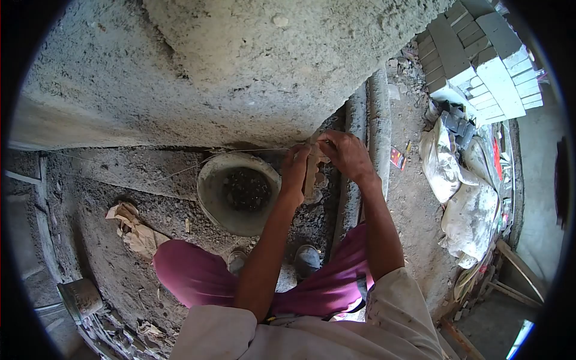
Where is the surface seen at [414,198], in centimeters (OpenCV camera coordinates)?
(67.7, 8.1, 81.4)

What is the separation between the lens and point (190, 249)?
30.7cm

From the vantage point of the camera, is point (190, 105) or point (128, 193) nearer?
point (190, 105)

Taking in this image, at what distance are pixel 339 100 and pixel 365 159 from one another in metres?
0.15

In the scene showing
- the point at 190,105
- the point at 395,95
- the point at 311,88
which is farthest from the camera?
the point at 395,95

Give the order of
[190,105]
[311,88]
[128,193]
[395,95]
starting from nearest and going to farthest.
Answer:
[311,88] → [190,105] → [128,193] → [395,95]

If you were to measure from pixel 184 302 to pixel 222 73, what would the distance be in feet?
1.37

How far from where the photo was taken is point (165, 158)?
0.62 meters

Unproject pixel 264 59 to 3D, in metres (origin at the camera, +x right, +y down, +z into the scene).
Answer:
(-0.021, -0.112, 0.139)

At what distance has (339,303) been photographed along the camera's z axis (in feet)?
1.29

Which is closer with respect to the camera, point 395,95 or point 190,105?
point 190,105

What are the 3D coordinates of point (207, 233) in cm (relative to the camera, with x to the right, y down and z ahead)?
(-32.4, 20.3, 67.8)

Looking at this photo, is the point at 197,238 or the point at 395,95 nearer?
the point at 197,238

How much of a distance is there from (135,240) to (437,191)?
1.59 metres

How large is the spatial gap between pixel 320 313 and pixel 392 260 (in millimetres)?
242

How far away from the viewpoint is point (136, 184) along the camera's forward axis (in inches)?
24.15

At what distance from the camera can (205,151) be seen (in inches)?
25.50

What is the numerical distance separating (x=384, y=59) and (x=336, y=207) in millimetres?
638

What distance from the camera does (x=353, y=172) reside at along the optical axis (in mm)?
329

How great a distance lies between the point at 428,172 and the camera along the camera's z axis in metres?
0.76

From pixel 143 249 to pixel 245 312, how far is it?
0.75 m

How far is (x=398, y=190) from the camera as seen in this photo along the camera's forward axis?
794 millimetres

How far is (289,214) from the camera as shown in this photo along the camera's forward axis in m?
0.37
